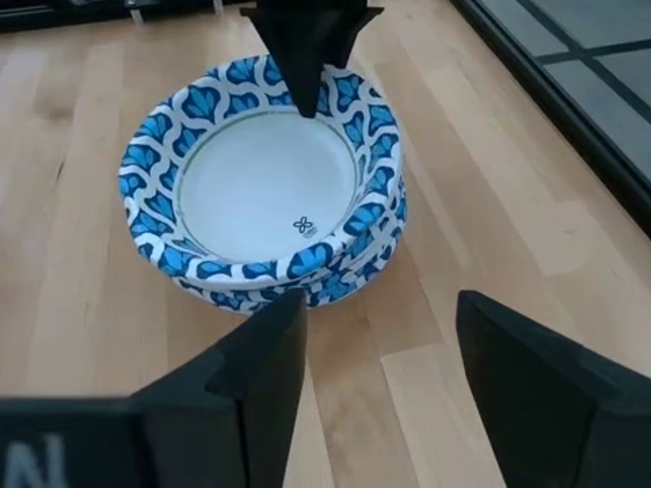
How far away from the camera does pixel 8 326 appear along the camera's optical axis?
1.049ft

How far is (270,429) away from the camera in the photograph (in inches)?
3.07

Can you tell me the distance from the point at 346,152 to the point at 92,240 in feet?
0.723

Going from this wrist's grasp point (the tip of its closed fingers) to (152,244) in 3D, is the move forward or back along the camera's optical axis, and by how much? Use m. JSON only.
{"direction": "forward", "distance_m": 0.137}

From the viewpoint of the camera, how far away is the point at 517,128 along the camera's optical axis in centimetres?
43.9

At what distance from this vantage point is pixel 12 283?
0.341 metres

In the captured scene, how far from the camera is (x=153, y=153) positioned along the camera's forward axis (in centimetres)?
30.3

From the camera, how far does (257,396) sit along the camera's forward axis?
0.069 meters

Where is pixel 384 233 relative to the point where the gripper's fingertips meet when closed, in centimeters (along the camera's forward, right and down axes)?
(14.9, 2.1, -2.5)

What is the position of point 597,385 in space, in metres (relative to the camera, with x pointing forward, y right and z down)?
(0.061, 0.038, 0.020)

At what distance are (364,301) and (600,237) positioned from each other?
20.5cm

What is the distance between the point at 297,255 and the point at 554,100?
35.9 cm

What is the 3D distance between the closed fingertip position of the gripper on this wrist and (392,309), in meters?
0.218

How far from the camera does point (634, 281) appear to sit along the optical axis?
0.331m

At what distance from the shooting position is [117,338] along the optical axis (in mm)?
313

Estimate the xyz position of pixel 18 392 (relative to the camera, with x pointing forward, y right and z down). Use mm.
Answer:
(291, -201, 97)

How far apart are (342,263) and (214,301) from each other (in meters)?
0.080

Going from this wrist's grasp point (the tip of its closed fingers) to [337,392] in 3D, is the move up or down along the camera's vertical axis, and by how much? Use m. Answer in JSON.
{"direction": "down", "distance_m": 0.077}

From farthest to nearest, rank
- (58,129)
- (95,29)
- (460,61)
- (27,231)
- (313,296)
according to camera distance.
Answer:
(95,29) > (460,61) > (58,129) > (27,231) > (313,296)

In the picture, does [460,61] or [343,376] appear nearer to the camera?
[343,376]

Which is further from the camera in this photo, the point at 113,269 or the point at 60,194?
the point at 60,194

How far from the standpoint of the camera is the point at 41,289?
338 millimetres

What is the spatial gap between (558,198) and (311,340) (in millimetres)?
250

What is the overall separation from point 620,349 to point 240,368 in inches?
12.63

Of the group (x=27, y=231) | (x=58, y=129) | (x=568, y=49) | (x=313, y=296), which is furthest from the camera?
(x=568, y=49)

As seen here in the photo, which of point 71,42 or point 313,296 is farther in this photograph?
point 71,42

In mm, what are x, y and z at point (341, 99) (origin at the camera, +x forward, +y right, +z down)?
(310, 11, -101)
